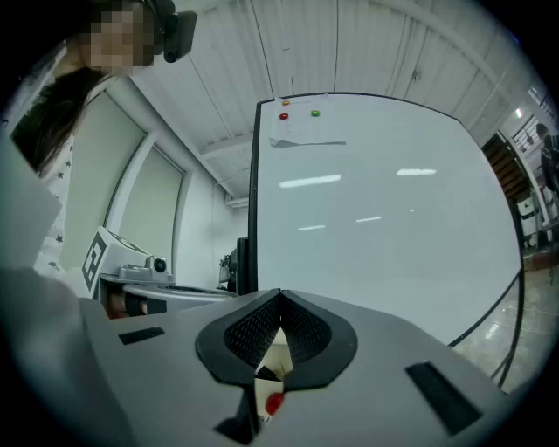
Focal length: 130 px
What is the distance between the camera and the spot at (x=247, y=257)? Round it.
24cm
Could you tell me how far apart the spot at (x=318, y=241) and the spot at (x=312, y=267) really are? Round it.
5cm
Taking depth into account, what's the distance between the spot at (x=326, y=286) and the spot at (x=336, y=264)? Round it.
4cm
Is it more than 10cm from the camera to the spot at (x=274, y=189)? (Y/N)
Y
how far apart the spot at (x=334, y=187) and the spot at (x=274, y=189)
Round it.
12cm
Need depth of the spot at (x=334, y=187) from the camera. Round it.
25cm
